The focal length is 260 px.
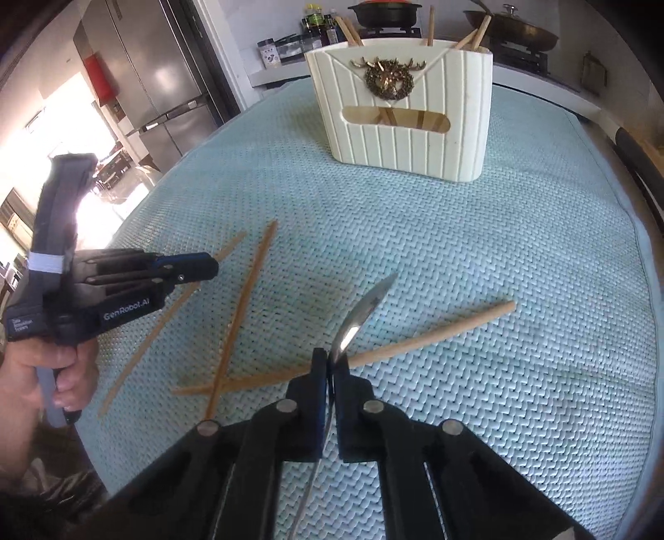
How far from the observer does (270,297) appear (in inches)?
7.05

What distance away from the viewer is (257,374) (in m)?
0.148

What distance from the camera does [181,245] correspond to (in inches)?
9.60

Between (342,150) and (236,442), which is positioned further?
(342,150)

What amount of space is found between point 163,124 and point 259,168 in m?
1.148

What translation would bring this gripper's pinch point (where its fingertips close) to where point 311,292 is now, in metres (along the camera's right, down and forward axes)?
(-0.013, -0.033, 0.044)

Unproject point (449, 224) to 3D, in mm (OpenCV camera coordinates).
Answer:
(94, -49, 177)

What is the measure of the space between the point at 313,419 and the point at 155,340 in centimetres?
18.4

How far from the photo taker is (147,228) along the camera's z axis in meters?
0.296

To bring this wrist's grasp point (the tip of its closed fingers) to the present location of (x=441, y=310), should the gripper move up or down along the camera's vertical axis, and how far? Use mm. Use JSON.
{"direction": "up", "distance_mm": 22}

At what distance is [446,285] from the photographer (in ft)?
0.504

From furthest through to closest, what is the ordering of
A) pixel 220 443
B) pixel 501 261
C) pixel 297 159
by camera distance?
1. pixel 297 159
2. pixel 501 261
3. pixel 220 443

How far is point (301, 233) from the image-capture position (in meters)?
0.206

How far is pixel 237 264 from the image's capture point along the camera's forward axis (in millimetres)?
206

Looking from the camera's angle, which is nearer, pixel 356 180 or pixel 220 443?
pixel 220 443

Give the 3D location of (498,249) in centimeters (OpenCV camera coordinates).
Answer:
(12.6, -2.9, 15.6)

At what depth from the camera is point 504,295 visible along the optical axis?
14.0 centimetres

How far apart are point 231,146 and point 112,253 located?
0.295 metres

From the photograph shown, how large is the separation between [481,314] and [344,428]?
0.116 meters

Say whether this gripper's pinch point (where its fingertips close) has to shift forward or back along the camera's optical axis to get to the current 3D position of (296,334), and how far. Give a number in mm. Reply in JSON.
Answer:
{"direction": "forward", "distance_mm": 30}

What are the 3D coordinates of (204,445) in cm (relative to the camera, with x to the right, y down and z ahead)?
(-3.5, 4.4, 5.6)

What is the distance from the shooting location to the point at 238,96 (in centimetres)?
62.9

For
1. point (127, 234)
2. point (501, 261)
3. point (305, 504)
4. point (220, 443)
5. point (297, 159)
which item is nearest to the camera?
point (220, 443)

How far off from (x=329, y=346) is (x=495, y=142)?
31.7 cm

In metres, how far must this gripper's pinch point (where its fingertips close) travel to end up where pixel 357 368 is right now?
0.021

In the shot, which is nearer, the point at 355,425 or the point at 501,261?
the point at 355,425

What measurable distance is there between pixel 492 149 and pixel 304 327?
0.293 m
